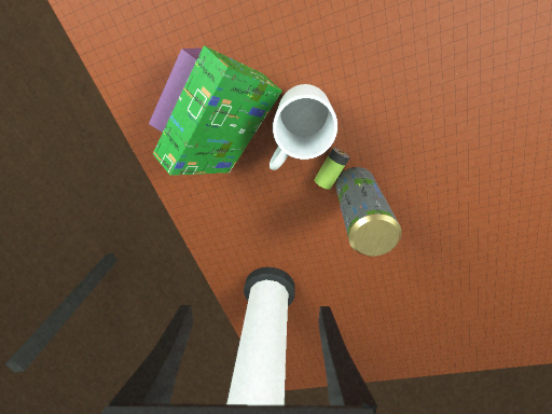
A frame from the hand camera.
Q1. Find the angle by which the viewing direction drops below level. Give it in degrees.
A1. 60

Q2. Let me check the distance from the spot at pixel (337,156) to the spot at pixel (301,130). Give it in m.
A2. 0.06

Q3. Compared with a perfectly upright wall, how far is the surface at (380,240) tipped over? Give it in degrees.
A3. 90

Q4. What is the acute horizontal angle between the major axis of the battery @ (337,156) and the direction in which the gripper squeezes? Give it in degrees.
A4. 66

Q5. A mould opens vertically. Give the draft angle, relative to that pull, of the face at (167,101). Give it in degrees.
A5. 90

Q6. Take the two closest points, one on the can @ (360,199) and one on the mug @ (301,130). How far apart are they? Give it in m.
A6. 0.06

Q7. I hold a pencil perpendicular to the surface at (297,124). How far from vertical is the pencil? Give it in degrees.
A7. 0

